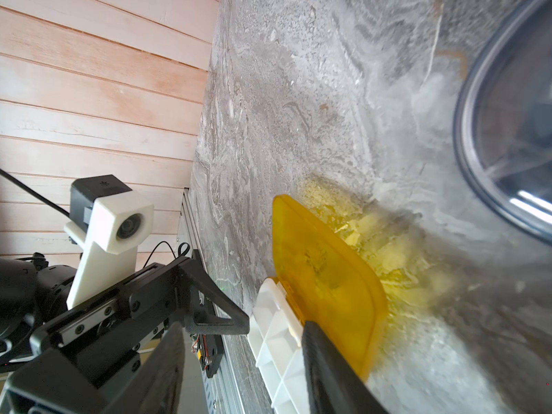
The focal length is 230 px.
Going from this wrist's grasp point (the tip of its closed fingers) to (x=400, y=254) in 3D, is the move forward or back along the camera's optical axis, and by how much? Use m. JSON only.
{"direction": "forward", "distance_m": 0.023}

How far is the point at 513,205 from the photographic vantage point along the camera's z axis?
83 millimetres

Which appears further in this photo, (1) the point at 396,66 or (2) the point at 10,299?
(2) the point at 10,299

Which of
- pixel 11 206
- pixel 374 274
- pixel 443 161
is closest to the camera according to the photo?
pixel 443 161

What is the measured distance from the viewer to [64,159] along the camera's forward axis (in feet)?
1.372

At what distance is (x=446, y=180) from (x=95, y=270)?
197mm

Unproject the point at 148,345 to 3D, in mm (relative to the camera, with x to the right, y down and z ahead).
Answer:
(-116, 117, 197)

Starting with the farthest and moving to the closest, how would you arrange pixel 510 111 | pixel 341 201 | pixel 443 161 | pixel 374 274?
pixel 341 201 → pixel 374 274 → pixel 443 161 → pixel 510 111

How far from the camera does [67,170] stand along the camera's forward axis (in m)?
0.429

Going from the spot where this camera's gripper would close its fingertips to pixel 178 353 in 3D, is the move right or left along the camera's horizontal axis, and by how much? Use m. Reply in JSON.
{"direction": "left", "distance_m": 0.024}

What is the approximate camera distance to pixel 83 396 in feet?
0.313

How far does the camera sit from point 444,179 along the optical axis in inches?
4.10

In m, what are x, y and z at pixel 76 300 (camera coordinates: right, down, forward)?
(-0.131, 0.058, 0.136)

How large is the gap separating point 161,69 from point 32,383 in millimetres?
472

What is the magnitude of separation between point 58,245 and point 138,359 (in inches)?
21.53

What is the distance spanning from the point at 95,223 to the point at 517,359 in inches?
7.52

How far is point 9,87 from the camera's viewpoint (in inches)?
13.07

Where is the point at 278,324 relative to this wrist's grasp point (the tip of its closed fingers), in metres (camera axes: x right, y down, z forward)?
(0.013, 0.029, 0.075)

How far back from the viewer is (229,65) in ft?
1.086

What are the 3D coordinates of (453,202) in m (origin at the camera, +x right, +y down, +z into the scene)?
(0.069, -0.002, 0.102)

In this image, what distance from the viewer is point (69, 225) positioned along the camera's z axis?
0.435ft

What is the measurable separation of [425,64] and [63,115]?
545 millimetres

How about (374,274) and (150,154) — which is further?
(150,154)

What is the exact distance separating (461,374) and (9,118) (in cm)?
63.5

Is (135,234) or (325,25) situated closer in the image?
(135,234)

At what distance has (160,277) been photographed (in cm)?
17.8

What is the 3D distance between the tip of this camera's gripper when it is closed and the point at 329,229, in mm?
80
